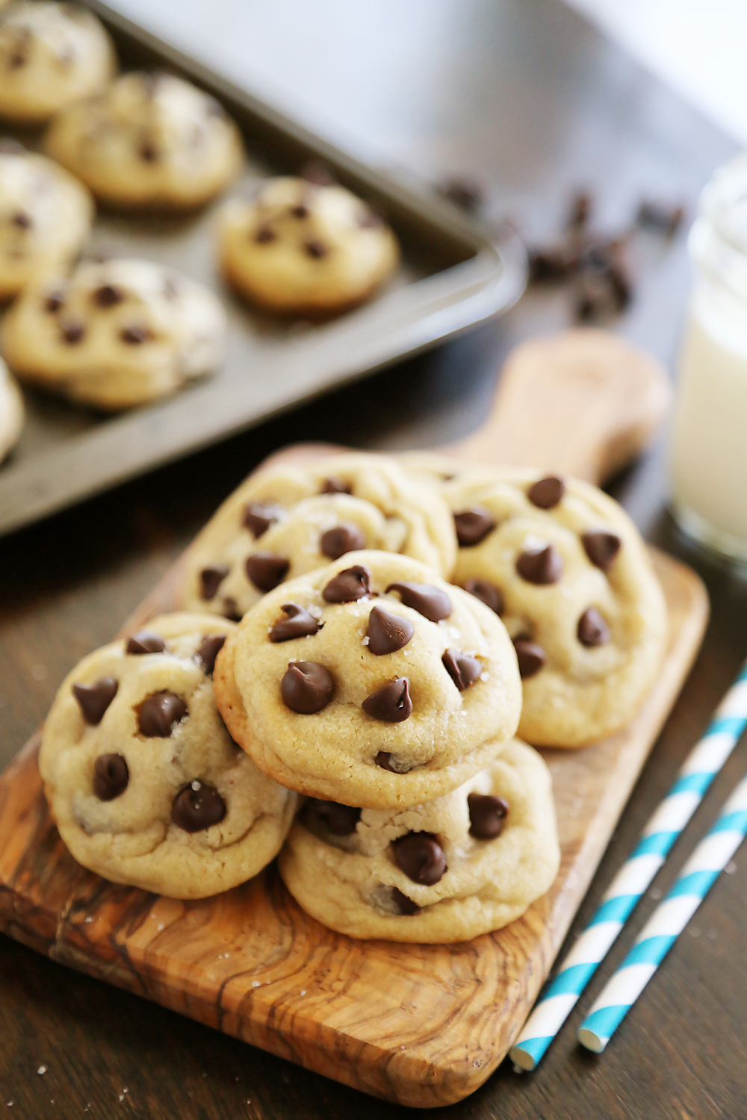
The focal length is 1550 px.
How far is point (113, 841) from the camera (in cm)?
37.2
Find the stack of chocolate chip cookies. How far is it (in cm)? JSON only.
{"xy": [363, 696], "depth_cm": 35.4}
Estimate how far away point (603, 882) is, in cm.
40.9
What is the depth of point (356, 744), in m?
0.349
